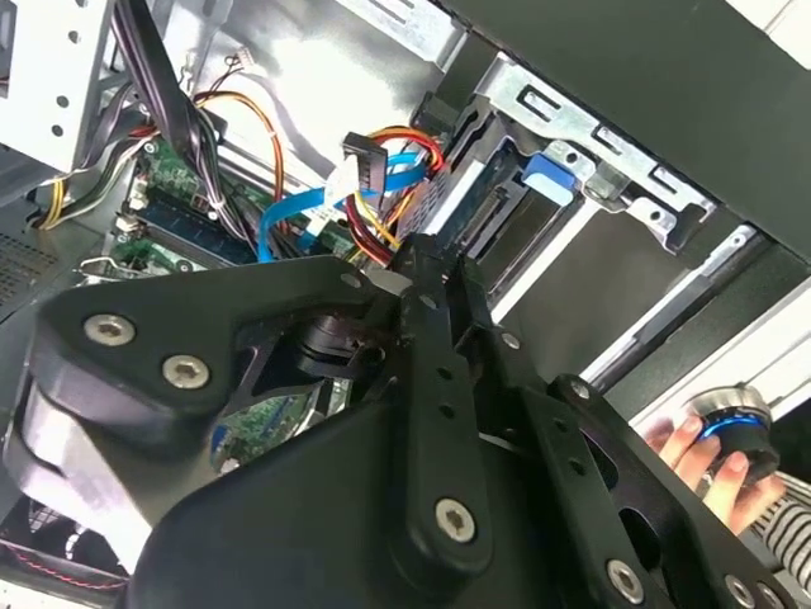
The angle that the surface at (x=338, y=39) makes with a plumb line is 90°.
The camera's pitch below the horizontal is 58°.
